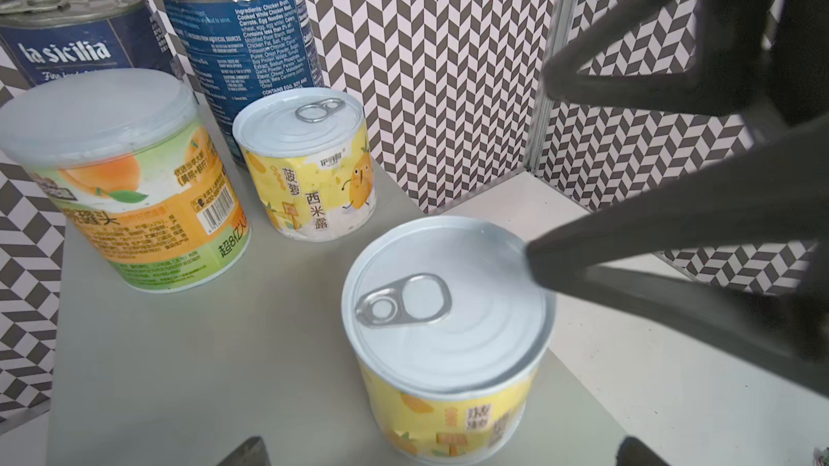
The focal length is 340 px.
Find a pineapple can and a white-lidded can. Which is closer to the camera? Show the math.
Pineapple can: at (301, 136), depth ~ 19.8 cm
White-lidded can: at (447, 309), depth ~ 11.9 cm
Comparison: 11.9 < 19.8
Answer: white-lidded can
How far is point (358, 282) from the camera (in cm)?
12.8
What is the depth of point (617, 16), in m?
0.13
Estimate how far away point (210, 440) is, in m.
0.15
